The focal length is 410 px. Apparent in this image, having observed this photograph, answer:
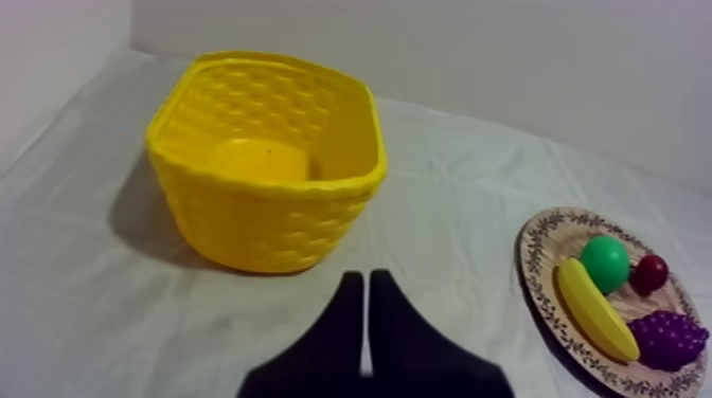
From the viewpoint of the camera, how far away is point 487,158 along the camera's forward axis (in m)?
0.625

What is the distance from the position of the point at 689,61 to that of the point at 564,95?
343 millimetres

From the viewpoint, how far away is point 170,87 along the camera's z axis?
558 millimetres

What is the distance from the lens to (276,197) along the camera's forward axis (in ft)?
0.890

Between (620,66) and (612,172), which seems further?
(612,172)

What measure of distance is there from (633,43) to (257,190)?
765 mm

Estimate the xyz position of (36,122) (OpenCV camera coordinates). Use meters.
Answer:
(-0.403, -0.101, 0.394)

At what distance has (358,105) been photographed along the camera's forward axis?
1.417 feet

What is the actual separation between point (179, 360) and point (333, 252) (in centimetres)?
18.1

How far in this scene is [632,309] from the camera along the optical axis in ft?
1.384

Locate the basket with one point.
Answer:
(265, 175)

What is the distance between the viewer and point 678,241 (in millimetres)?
602

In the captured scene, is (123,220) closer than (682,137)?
Yes

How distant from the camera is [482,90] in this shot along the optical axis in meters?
0.695

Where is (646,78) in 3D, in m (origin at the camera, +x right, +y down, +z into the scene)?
(0.603, -0.256, 0.663)

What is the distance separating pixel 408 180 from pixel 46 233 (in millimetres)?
423

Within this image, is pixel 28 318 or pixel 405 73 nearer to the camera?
pixel 28 318

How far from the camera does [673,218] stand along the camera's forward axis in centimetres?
67.1
